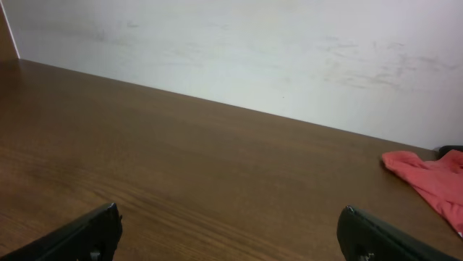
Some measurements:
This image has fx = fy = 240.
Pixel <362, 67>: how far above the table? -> ~15.5 centimetres.
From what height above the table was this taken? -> ~25.3 centimetres.
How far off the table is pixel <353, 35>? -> ~21.8 centimetres.
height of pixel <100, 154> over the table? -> ~0.0 centimetres.
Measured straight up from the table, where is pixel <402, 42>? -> ~21.6 centimetres.
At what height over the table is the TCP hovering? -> ~17.8 centimetres.
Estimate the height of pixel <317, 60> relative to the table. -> ~15.4 centimetres.
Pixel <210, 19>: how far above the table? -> ~21.3 centimetres.
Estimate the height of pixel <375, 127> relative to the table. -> ~2.3 centimetres.
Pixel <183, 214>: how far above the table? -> ~0.0 centimetres.
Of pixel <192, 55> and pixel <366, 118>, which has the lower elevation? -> Pixel <366, 118>.
